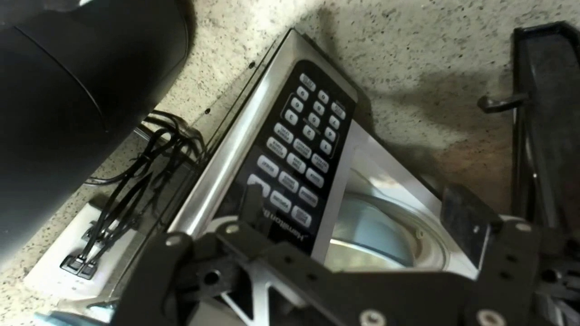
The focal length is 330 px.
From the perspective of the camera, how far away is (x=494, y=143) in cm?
36.3

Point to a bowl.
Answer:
[380, 229]

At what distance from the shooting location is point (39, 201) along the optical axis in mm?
278

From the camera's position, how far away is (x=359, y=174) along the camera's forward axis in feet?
1.281

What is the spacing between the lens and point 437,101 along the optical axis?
13.65 inches

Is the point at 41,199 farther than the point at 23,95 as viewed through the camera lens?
Yes

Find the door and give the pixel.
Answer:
(543, 136)

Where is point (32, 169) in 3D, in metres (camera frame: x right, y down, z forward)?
(-0.194, 0.004, 0.248)

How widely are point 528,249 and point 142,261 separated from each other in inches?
4.51

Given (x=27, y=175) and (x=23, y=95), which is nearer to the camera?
(x=23, y=95)

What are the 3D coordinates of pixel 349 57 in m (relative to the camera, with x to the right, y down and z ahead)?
(0.059, -0.109, 0.339)

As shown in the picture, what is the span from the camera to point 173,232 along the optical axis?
10.8 cm

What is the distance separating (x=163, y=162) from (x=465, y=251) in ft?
1.422

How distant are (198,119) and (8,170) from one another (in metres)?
0.276

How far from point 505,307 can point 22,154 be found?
11.38 inches

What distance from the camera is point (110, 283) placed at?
0.431 metres

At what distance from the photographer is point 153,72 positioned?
1.094 ft

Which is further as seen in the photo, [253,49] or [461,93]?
[253,49]

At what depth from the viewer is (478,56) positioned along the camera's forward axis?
29.9cm
